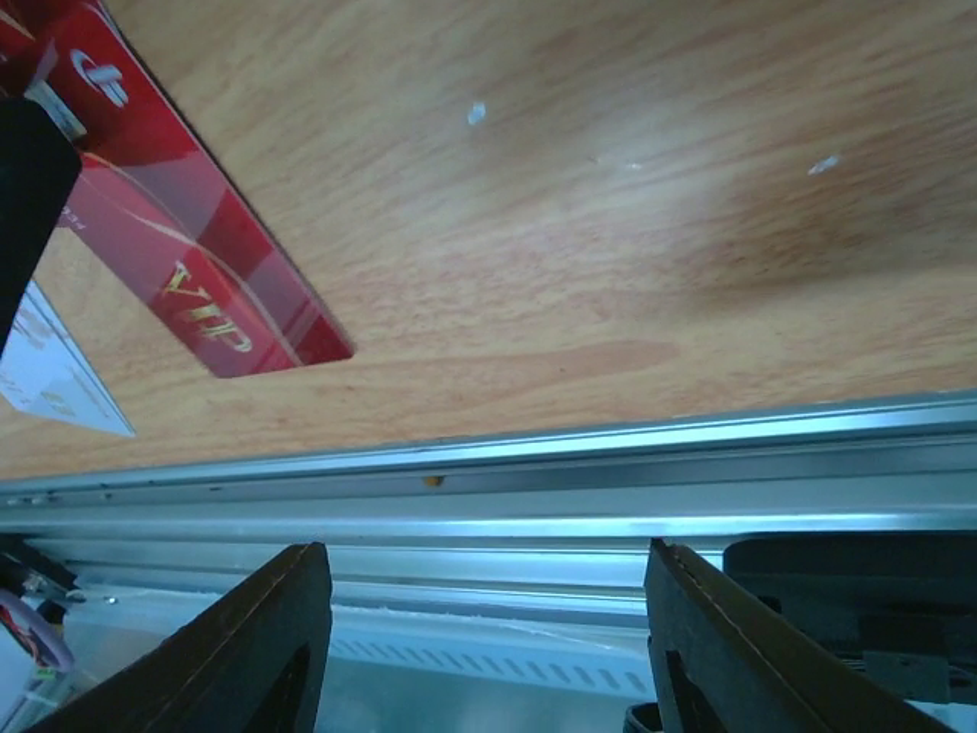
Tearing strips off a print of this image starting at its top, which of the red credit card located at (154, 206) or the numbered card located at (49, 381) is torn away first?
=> The red credit card
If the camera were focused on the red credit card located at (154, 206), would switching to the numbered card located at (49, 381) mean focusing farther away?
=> Yes
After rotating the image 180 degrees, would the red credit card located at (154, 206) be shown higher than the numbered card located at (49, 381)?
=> No
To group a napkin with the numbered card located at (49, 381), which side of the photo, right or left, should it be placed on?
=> Left
